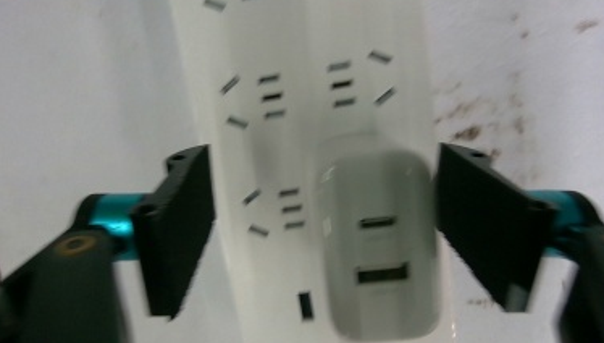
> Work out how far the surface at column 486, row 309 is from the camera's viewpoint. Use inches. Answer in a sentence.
The surface at column 486, row 309 lies at roughly 6.5 inches from the camera.
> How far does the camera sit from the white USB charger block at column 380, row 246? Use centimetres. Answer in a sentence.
The range from the camera to the white USB charger block at column 380, row 246 is 11.9 centimetres.
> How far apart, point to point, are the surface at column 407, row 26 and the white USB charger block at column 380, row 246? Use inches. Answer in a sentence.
The white USB charger block at column 380, row 246 lies at a distance from the surface at column 407, row 26 of about 2.9 inches.
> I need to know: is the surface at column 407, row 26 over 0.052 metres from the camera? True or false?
true
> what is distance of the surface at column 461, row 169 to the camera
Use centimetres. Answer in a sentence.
The range from the camera to the surface at column 461, row 169 is 9.2 centimetres.
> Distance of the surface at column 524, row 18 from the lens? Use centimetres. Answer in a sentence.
Relative to the camera, the surface at column 524, row 18 sits at a depth of 14.3 centimetres.
